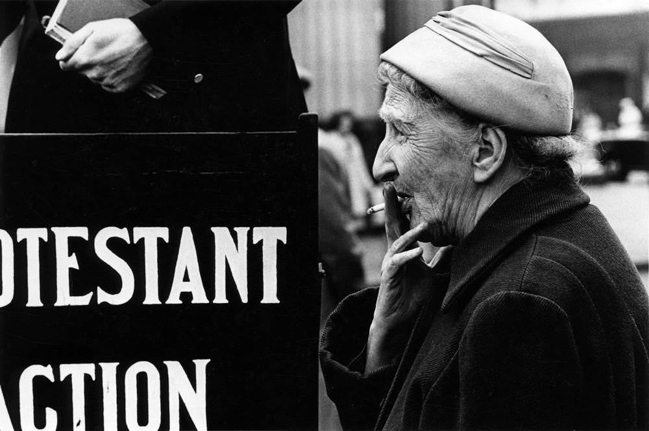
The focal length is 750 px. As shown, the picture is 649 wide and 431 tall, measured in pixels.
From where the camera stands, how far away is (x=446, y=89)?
1.47 metres

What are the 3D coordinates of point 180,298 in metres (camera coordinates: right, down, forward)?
(-0.31, 0.18, 1.65)

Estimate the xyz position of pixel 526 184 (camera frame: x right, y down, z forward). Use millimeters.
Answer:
(399, -61, 1489)

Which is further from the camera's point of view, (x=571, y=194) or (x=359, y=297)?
(x=359, y=297)

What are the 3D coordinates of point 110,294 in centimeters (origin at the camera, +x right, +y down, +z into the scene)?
(-47, 17, 164)

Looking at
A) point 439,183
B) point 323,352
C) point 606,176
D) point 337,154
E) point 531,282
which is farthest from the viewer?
point 606,176

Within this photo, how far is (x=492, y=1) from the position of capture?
375 cm

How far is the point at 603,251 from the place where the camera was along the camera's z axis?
4.79 feet

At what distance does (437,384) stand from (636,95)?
71.6 ft

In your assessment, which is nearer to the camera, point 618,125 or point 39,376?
point 39,376

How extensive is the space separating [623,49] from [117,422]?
67.4ft

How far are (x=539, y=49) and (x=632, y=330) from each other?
57cm

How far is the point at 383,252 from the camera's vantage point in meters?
10.1

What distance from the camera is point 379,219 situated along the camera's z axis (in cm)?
1203

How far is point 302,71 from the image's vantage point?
4.20 metres

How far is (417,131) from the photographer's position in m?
1.56

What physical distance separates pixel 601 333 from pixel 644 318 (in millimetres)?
196

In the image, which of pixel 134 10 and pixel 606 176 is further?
pixel 606 176

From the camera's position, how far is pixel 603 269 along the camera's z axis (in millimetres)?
1422

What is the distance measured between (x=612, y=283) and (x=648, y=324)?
0.17 metres

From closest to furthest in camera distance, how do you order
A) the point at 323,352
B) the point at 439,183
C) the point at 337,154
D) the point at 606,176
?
the point at 439,183
the point at 323,352
the point at 337,154
the point at 606,176

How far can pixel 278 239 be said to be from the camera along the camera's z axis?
166 cm

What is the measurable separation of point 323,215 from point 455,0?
7.16ft
